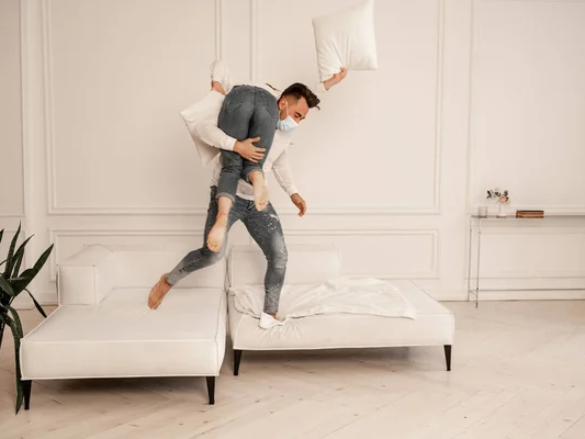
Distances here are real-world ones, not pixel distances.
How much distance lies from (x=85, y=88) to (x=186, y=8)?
3.36 ft

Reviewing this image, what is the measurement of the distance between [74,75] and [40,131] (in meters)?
0.52

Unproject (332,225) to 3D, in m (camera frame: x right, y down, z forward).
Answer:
(0.33, 0.05, 5.46)

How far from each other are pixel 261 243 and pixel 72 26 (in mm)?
2604

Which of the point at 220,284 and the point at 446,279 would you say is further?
the point at 446,279

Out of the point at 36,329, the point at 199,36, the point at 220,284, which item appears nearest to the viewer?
the point at 36,329

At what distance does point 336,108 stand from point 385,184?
29.9 inches

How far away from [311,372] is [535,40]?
3540mm

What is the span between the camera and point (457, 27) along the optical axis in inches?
214

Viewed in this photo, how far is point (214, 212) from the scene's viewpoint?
3.82m

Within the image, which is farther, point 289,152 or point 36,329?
point 289,152

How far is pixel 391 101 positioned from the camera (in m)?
5.43

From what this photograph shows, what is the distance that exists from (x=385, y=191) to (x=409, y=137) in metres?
0.49

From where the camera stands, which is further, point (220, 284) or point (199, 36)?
point (199, 36)

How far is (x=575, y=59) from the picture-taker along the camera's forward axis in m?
5.56

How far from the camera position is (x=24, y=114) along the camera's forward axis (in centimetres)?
515

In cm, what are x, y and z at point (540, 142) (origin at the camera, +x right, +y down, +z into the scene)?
(211, -66, 559)

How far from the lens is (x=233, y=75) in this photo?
5.27 metres

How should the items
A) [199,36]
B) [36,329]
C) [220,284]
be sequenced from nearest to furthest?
[36,329]
[220,284]
[199,36]

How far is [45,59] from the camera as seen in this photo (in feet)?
16.9

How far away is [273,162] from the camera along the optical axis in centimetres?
421

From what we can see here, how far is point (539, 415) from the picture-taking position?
123 inches

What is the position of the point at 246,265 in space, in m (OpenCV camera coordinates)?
(-0.29, 0.29, 4.20)
